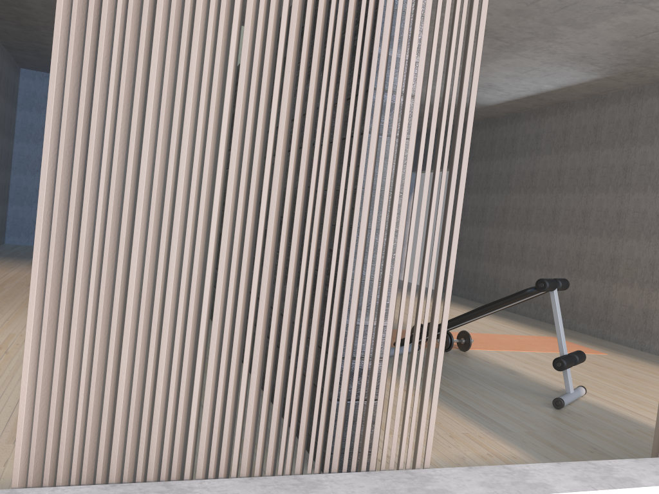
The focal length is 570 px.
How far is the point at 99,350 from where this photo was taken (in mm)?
1352

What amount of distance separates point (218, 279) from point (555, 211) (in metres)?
6.53

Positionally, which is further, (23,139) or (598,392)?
(23,139)

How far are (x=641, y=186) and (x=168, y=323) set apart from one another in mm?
5939

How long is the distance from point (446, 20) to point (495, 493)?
1.31m

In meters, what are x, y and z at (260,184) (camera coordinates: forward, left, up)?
(1.49, 0.18, 0.16)

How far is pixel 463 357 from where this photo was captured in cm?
450

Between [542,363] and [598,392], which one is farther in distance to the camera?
[542,363]

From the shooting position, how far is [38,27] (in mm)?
6557

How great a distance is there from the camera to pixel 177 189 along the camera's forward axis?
4.54 feet

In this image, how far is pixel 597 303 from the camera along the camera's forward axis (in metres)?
6.40

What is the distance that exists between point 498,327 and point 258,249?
5286mm

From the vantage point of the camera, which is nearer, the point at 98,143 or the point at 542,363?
the point at 98,143

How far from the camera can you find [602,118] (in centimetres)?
658

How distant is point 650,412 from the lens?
11.6 ft

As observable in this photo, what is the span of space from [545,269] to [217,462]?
6474 millimetres

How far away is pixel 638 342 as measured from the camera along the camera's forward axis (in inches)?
230

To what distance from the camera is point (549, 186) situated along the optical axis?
7.29 meters

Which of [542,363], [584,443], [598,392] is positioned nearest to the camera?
[584,443]

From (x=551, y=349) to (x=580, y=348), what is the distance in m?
0.43

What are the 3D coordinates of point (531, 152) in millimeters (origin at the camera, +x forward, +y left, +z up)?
(7662, -2717, 1266)

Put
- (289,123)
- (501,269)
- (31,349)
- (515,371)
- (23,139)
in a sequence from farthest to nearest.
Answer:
(23,139)
(501,269)
(515,371)
(289,123)
(31,349)

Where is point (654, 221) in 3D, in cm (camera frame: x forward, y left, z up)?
(581, -331, 26)
